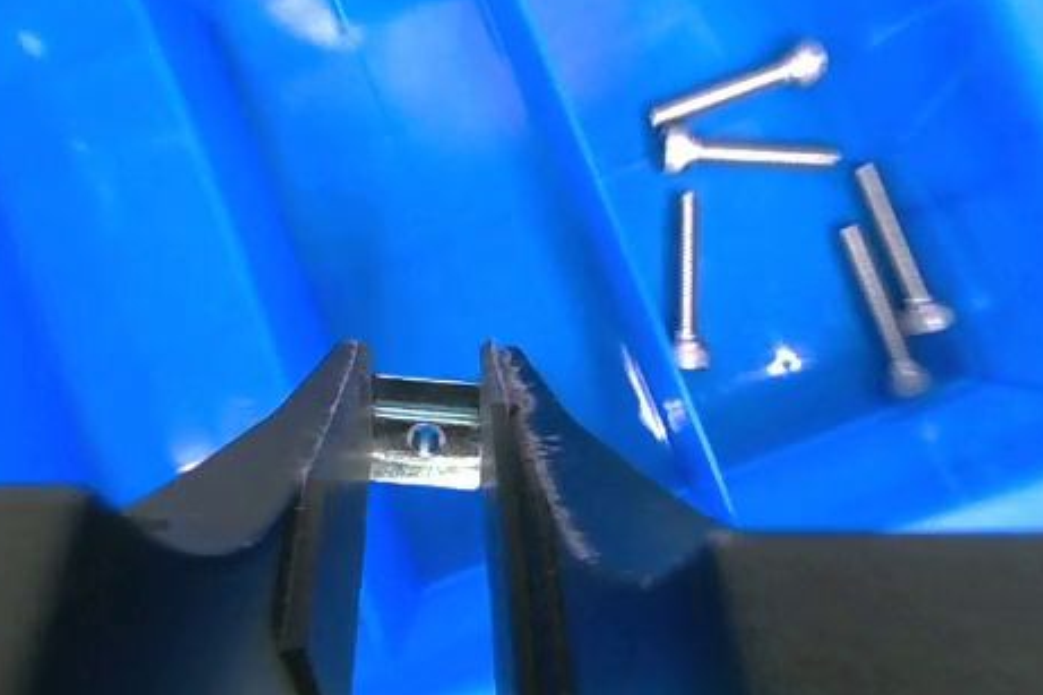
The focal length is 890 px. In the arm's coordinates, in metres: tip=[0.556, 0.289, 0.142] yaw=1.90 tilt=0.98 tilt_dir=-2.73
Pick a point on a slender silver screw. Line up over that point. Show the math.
Slender silver screw: pixel (908, 376)
Where the gripper would land: (425, 368)
Error right in the picture ≈ 0.114 m
Error up in the picture ≈ -0.004 m
Picture right, in the arm's axes = (cos(yaw), sin(yaw)) = (cos(1.90), sin(1.90)) = (-0.323, 0.946)
Picture up, in the arm's axes = (-sin(yaw), cos(yaw)) = (-0.946, -0.323)
Move = error right × picture right + error up × picture up = 0.114 × (-0.323, 0.946) + (-0.004) × (-0.946, -0.323) = (-0.033, 0.109) m
Goal = tip + move = (0.556, 0.289) + (-0.033, 0.109) = (0.523, 0.398) m
Length of the move = √((-0.033)² + 0.109²) = 0.114 m
Lined up before moving (within 0.02 m)? 0.114 ≥ 0.02, so no
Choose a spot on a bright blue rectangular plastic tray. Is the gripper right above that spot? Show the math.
Bright blue rectangular plastic tray: pixel (290, 69)
Where the gripper would land: (425, 368)
Error right in the picture ≈ -0.053 m
Error up in the picture ≈ 0.084 m
Picture right, in the arm's axes = (cos(yaw), sin(yaw)) = (cos(1.90), sin(1.90)) = (-0.323, 0.946)
Picture up, in the arm's axes = (-sin(yaw), cos(yaw)) = (-0.946, -0.323)
Move = error right × picture right + error up × picture up = -0.053 × (-0.323, 0.946) + 0.084 × (-0.946, -0.323) = (-0.062, -0.077) m
Goal = tip + move = (0.556, 0.289) + (-0.062, -0.077) = (0.494, 0.212) m
Length of the move = √((-0.062)² + (-0.077)²) = 0.099 m
Lined up (within 0.02 m)? 0.099 ≥ 0.02, so no
